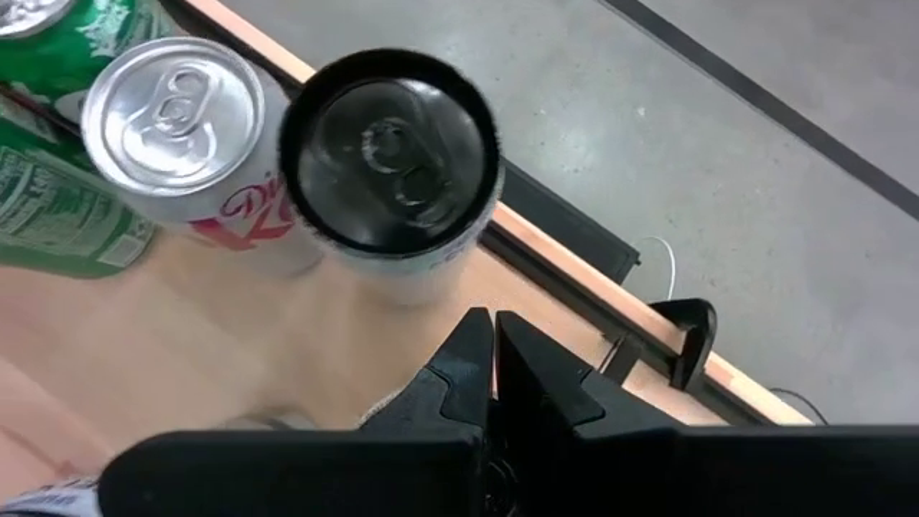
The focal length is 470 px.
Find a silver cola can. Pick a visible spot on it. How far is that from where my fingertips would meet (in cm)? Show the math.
Where the fingertips would meet: pixel (501, 335), depth ~ 10.9 cm
Silver cola can: pixel (183, 109), depth ~ 14.5 cm
Ahead = object depth - fingertip depth = 14.5 - 10.9 = 3.6 cm
Right of the fingertips ~ -9.6 cm
Down from the fingertips ~ -6.4 cm
Distance = sqrt(ahead**2 + right**2 + down**2) = sqrt(3.6**2 + (-9.6)**2 + (-6.4)**2) = 12.1 cm
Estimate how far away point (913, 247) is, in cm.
134.9
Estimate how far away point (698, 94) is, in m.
1.40
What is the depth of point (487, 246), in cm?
41.2
